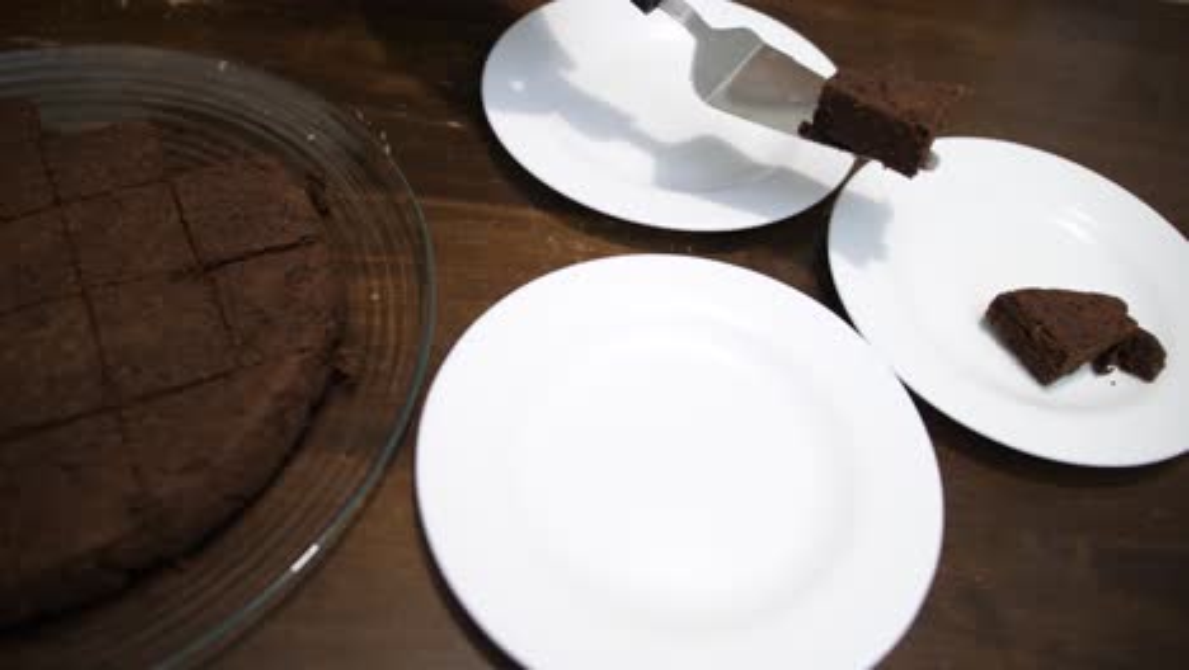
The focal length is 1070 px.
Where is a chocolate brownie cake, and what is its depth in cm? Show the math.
Position in the image: (1073, 333)
Opposite edges: (987, 315), (1162, 351)
Span in the image = sqrt((1162 - 987)**2 + (351 - 315)**2) = 179 px
Physical span ~ 7.7 cm
Distance from the camera = focal length * physical span / span in the image = 1070 * 7.7 / 179 = 46.0 cm
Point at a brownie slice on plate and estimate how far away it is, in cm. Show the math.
Position in the image: (882, 118)
Opposite edges: (814, 115), (946, 118)
Span in the image = sqrt((946 - 814)**2 + (118 - 115)**2) = 132 px
Physical span ~ 5.7 cm
Distance from the camera = focal length * physical span / span in the image = 1070 * 5.7 / 132 = 46.2 cm
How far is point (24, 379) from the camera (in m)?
0.39
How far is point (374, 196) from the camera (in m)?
0.47
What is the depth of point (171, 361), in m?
0.40
